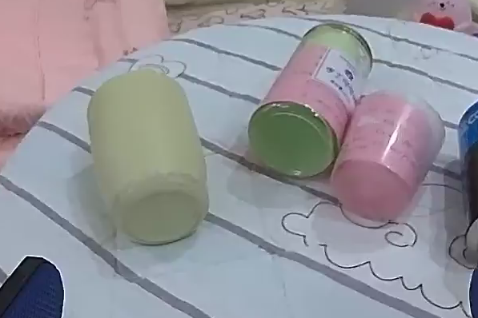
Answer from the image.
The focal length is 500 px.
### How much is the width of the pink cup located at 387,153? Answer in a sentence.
The width of the pink cup located at 387,153 is 0.059m.

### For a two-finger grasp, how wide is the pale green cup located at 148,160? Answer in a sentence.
For the pale green cup located at 148,160, the width is 0.075m.

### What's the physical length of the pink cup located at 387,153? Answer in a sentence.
The overall length of the pink cup located at 387,153 works out to 0.087m.

